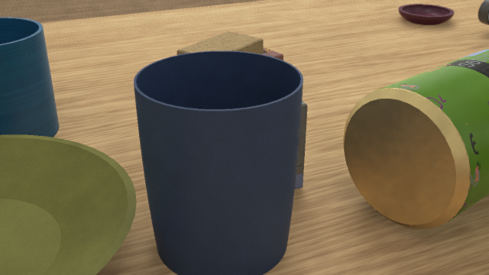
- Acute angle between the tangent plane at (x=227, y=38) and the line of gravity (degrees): 90 deg
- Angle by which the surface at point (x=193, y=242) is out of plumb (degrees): 4 deg
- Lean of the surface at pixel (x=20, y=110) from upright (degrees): 0 deg
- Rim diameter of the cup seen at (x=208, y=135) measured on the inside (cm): 7.1 centimetres
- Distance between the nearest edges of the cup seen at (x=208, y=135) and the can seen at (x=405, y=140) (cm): 4.0 centimetres
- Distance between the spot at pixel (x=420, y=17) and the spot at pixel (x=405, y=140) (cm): 40.9 centimetres
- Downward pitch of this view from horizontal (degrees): 27 deg
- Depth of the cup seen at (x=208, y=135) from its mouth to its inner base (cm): 7.9 centimetres
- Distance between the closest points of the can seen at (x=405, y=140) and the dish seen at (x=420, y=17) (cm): 29.6 centimetres
